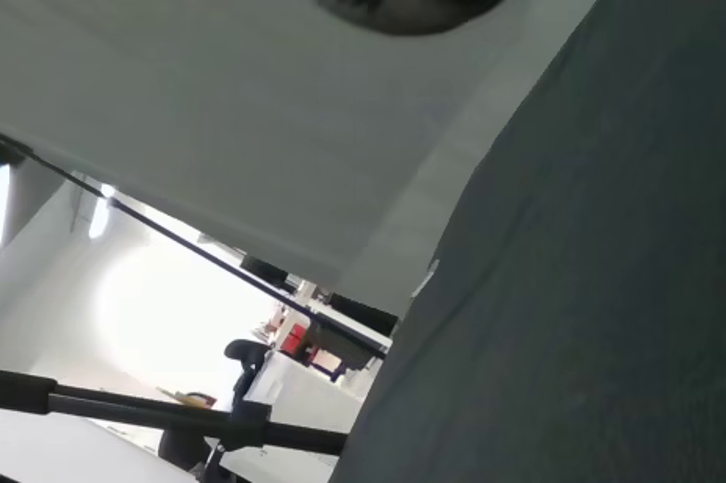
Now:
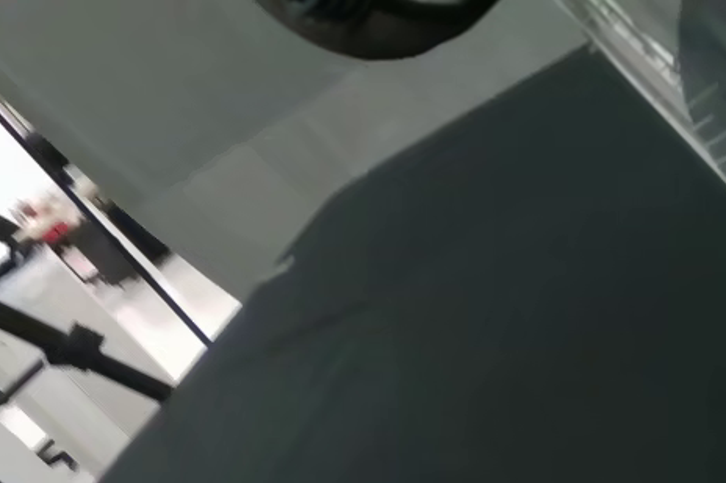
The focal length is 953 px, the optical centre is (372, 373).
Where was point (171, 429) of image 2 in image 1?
[345, 478]
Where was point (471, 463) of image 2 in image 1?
[598, 395]
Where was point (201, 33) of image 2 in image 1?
[319, 92]
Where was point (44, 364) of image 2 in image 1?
[222, 453]
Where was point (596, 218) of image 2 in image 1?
[706, 44]
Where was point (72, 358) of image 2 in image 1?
[245, 439]
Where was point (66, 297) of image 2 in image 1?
[302, 391]
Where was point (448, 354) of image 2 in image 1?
[568, 280]
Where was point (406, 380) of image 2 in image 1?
[530, 330]
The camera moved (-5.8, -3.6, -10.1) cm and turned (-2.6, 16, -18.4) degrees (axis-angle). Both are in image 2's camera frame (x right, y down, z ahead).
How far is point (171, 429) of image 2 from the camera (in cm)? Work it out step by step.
In image 1: (345, 478)
Lens distortion: small
Corrected for the turn = (345, 478) rotated by (2.6, -16, 18.4) degrees = (47, 381)
Parallax in x = 47 - 171 = -124 px
Pixels from centre = 47 - 372 = -325 px
Depth = (focal length × move right - pixels from centre × move ahead) / parallax = (953 × (-5.8) - (-325) × (-10.1)) / (-124) = (-5527.4 - 3282.5) / (-124) = -8809.9 / (-124) = 71.0 cm
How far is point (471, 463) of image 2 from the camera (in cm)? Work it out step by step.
In image 1: (598, 395)
Lens distortion: small
Corrected for the turn = (598, 395) rotated by (2.6, -16, 18.4) degrees = (321, 379)
Parallax in x = 321 - 471 = -150 px
Pixels from centre = 321 - 372 = -51 px
Depth = (focal length × move right - pixels from centre × move ahead) / parallax = (953 × (-5.8) - (-51) × (-10.1)) / (-150) = (-5527.4 - 515.1) / (-150) = -6042.5 / (-150) = 40.3 cm
